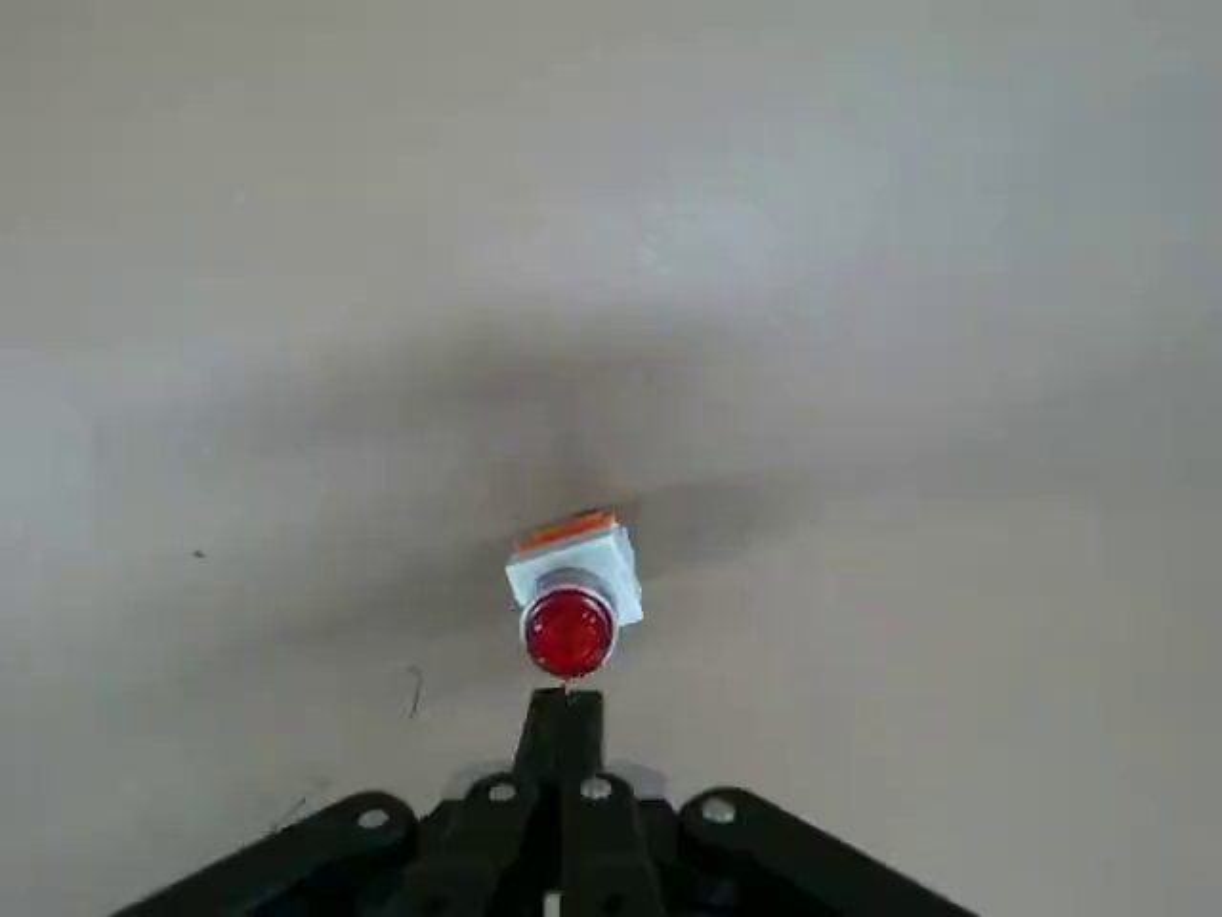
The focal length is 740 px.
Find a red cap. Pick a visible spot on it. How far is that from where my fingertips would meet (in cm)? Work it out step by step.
Where the fingertips would meet: at (573, 721), depth ≈ 15.6 cm
Red cap: at (569, 621), depth ≈ 20.1 cm
Forward = object depth - fingertip depth = 20.1 - 15.6 = 4.5 cm
Right of the fingertips ≈ -0.3 cm
Down from the fingertips ≈ -1.1 cm
Total distance = √(forward² + right² + down²) = √(4.5² + (-0.3)² + (-1.1)²) = 4.6 cm
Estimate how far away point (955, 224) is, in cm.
25.2
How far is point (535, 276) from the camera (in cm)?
25.8
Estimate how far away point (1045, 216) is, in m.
0.251
